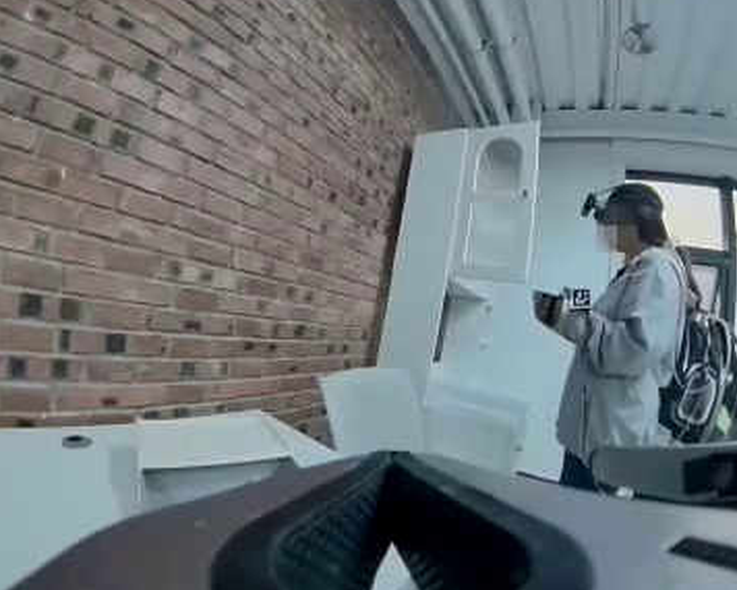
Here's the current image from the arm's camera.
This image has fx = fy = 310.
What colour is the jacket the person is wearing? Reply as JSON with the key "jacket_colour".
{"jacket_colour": "light grey"}
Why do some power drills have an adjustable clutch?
It limits the torque so screws aren't overdriven or stripped.
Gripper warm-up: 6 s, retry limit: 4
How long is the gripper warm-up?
6 s
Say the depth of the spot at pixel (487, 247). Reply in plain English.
Maybe 44.0 inches.
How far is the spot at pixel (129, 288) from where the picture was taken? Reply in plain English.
Maybe 22.5 inches.
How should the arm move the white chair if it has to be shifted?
Grip the backrest edge, drag slowly.
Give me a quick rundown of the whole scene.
A room with a brick wall on the left, white furniture and a ceiling with exposed pipes. On the right, someone with head-mounted gear and a backpack stands side-on, holding a hand out in front. Dark parts of the gripper or its mount fill the bottom of the view.
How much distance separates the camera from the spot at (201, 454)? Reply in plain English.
The spot at (201, 454) sits about 16.5 inches away.
